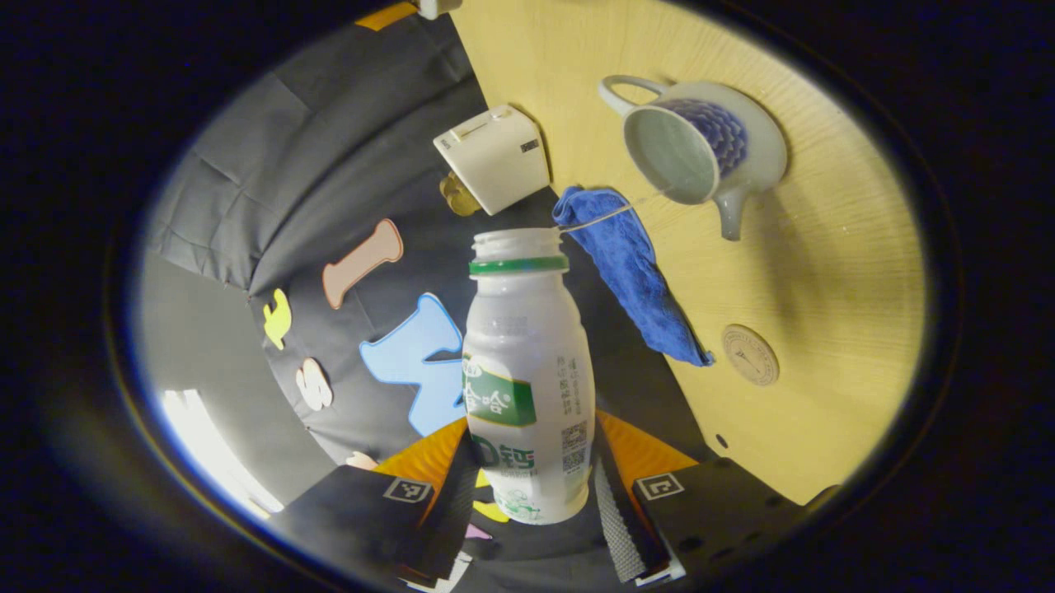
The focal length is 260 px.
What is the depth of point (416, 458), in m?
0.079
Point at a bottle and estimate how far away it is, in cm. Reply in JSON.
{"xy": [525, 351], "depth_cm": 8.3}
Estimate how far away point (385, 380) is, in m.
0.615
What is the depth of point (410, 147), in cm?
52.1
